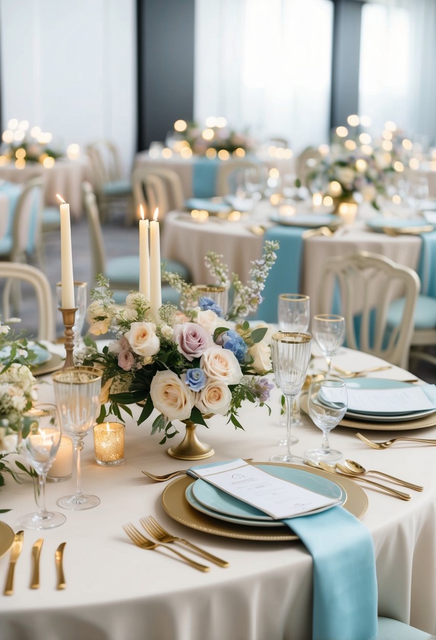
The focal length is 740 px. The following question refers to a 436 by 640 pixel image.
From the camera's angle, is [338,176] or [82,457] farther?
[338,176]

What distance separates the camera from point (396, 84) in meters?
15.4

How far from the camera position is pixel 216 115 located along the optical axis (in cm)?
1290

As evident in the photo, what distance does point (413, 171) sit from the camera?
7336mm

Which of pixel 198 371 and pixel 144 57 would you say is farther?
pixel 144 57

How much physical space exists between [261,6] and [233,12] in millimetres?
672

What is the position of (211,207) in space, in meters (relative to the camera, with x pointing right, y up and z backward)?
(-0.04, 0.71, -4.65)

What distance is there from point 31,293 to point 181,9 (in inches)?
264

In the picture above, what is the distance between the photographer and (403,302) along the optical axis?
3885 mm

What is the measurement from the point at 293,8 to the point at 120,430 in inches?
523

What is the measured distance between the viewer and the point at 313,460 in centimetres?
146

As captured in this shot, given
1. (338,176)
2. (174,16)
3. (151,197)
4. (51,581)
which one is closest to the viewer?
(51,581)

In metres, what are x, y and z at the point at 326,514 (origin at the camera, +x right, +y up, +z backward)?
(0.17, -0.31, -1.19)

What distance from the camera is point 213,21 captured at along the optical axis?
40.5 ft

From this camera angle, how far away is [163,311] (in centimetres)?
140

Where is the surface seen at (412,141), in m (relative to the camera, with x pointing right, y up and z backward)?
(2.91, 2.67, -11.14)

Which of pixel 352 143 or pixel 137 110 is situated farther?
pixel 137 110

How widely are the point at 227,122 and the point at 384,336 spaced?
395 inches

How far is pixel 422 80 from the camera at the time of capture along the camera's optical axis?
15.7 metres

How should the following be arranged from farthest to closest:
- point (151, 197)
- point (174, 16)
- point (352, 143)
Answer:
point (174, 16) → point (352, 143) → point (151, 197)

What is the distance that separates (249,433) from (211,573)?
0.57 meters

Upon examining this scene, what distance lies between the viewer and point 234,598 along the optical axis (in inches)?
41.5

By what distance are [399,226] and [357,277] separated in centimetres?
49
